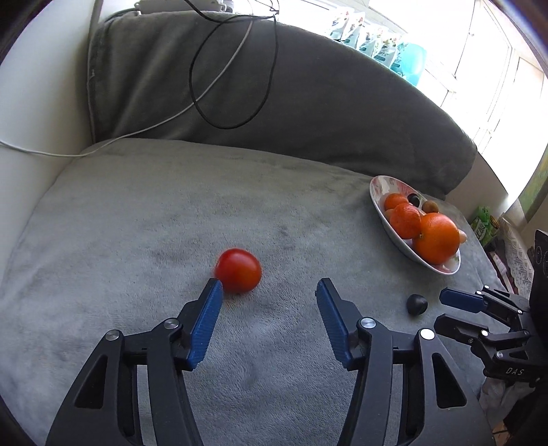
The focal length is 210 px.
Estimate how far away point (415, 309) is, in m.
0.158
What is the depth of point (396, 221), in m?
0.205
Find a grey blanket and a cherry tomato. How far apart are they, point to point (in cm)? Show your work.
Grey blanket: pixel (128, 234), depth: about 14.9 cm
Cherry tomato: pixel (238, 271), depth: about 13.6 cm
Offset across the image: about 10.1 cm
Depth offset = 14.9 - 13.6 = 1.3 cm
Straight-line distance = sqrt(offset across the image^2 + depth offset^2) = sqrt(10.1^2 + 1.3^2) = 10.2 cm
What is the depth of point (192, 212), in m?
0.184
